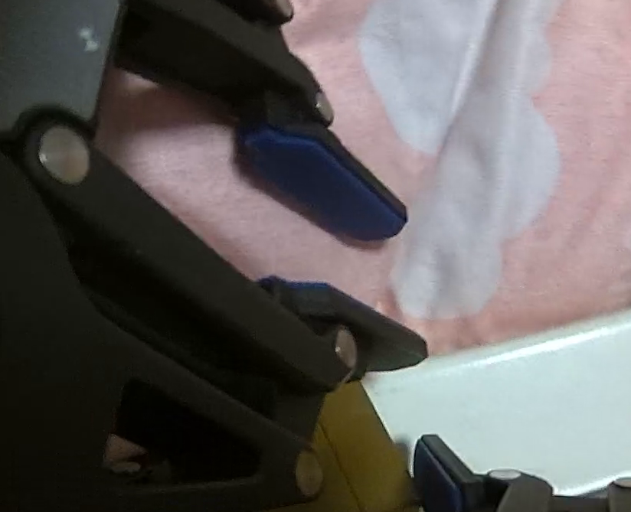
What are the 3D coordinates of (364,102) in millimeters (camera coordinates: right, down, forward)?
(14, -46, 168)

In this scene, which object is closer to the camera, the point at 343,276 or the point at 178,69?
the point at 178,69

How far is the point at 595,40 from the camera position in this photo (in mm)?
180

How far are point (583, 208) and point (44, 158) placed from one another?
0.563ft

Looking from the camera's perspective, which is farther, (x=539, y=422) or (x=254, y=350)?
(x=539, y=422)

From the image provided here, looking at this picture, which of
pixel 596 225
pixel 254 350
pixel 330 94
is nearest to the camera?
pixel 254 350

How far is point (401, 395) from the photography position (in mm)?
183

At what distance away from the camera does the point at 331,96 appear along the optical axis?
0.162 metres

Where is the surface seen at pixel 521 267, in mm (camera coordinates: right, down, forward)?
(69, 3, 185)

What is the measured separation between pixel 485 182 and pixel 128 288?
0.141 meters

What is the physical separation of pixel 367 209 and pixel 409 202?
0.107ft

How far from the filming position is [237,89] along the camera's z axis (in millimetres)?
122

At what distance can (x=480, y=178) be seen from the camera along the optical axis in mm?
188

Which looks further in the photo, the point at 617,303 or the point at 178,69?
the point at 617,303

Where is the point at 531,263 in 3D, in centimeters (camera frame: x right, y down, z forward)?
(7.2, 0.2, 18.4)

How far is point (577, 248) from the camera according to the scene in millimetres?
182

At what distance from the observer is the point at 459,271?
0.189 m

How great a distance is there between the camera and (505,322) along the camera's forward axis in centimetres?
18.7

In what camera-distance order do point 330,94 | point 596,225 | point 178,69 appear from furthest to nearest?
point 596,225 > point 330,94 > point 178,69

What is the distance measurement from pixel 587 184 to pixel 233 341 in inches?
5.86

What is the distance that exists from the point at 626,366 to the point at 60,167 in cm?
18.6

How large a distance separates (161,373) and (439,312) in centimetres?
13.8

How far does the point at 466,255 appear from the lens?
0.188m
